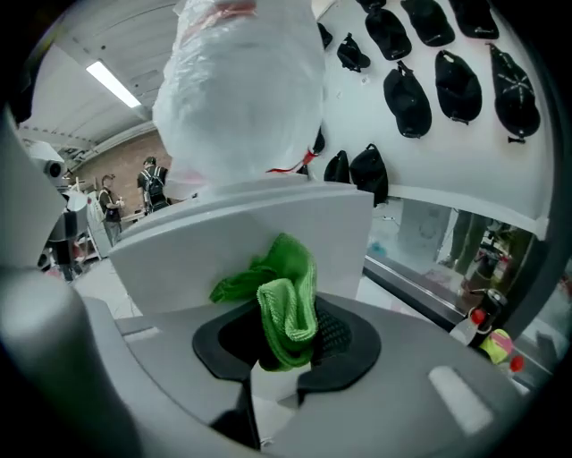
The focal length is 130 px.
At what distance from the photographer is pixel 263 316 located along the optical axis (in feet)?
0.278

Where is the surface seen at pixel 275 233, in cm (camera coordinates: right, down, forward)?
(-0.9, 0.5, 10.4)

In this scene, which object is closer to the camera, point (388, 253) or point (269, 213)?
point (269, 213)

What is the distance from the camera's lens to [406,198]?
41.4 centimetres

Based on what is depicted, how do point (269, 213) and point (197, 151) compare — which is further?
point (197, 151)

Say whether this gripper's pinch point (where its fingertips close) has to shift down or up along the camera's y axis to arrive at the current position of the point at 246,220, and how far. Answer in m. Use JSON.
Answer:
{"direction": "up", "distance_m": 0.057}

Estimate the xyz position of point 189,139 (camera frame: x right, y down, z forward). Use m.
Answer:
(-0.109, -0.096, 0.115)

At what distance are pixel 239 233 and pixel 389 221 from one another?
0.717 m

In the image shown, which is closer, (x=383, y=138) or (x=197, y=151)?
(x=197, y=151)

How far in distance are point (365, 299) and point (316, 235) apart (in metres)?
0.523

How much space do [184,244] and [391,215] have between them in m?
0.737

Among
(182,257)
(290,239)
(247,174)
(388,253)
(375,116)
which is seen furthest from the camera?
(388,253)

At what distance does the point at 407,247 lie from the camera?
1.649ft

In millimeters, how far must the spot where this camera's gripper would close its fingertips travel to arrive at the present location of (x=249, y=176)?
137

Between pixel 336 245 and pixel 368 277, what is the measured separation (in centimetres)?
58.2

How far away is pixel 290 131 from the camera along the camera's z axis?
5.49 inches

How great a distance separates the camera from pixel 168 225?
2.96 inches

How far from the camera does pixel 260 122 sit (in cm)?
12.2

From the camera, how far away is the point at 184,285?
0.083 metres

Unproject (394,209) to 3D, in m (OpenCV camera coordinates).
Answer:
(0.492, -0.076, 0.523)

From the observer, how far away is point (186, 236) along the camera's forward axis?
7.6cm

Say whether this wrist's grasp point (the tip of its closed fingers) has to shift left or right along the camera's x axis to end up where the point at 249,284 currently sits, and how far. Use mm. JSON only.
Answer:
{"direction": "left", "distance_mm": 23}

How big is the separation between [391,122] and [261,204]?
2.027 ft

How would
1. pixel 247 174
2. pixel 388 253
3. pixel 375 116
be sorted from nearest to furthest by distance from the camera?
pixel 247 174 < pixel 375 116 < pixel 388 253

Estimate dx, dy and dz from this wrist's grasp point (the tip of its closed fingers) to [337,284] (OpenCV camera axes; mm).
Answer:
(73, 24, 59)

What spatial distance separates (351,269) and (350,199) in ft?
0.323

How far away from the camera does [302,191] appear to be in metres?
0.124
